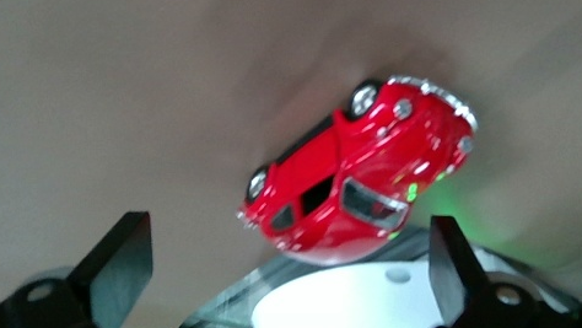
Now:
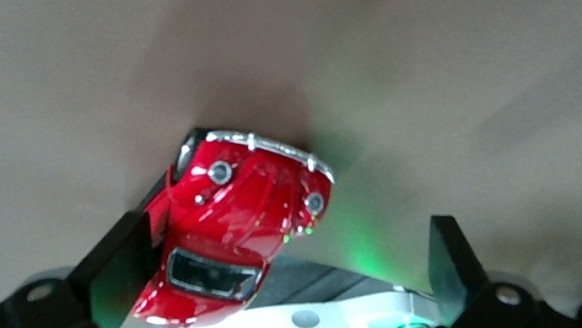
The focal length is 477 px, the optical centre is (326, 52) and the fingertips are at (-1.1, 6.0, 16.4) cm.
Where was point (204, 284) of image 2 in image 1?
[364, 213]
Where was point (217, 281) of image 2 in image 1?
[374, 212]
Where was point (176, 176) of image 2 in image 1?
[354, 115]
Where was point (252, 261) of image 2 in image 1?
[402, 197]
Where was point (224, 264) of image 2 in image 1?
[381, 197]
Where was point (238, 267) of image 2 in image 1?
[391, 201]
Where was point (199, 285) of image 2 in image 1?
[361, 213]
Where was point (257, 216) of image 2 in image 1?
[419, 154]
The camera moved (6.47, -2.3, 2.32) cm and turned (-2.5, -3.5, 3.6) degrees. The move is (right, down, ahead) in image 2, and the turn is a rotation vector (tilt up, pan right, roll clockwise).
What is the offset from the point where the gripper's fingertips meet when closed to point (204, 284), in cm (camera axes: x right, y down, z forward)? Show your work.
Match in image 1: (364, 213)
Lens distortion: small
Corrected for the turn = (364, 213) rotated by (2.5, 3.5, -3.6) degrees = (402, 188)
Shift in x = 402 − 204 = 198 px
Pixels from centre = 402 − 326 = 76 px
Depth = (focal length × move right − pixels from centre × move ahead) / shift = (477 × 6.47 − 76 × 2.32) / 198 = (3086.19 − 176.32) / 198 = 2909.87 / 198 = 14.7 cm
Right of the camera = (x − centre x) × depth / focal length = (204 − 326) × 14.7 / 477 = -3.8 cm
Down from the camera = (y − centre y) × depth / focal length = (284 − 52) × 14.7 / 477 = 7.1 cm
From the fingertips = (right, down, depth) − fingertips = (-3.8, 7.1, 14.7) − (-1.1, 6.0, 16.4) = (-2.7, 1.1, -1.7) cm
Between the fingers? maybe
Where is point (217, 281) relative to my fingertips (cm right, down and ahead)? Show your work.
Match in image 1: (374, 212)
Lens distortion: small
Corrected for the turn = (374, 212) rotated by (2.5, 3.5, -3.6) degrees = (412, 186)
Shift in x = 412 − 217 = 195 px
Pixels from centre = 412 − 326 = 86 px
Depth = (focal length × move right − pixels from centre × move ahead) / shift = (477 × 6.47 − 86 × 2.32) / 195 = (3086.19 − 199.52) / 195 = 2886.67 / 195 = 14.8 cm
Right of the camera = (x − centre x) × depth / focal length = (217 − 326) × 14.8 / 477 = -3.4 cm
Down from the camera = (y − centre y) × depth / focal length = (281 − 52) × 14.8 / 477 = 7.1 cm
From the fingertips = (right, down, depth) − fingertips = (-3.4, 7.1, 14.8) − (-1.1, 6.0, 16.4) = (-2.3, 1.1, -1.6) cm
Between the fingers? maybe
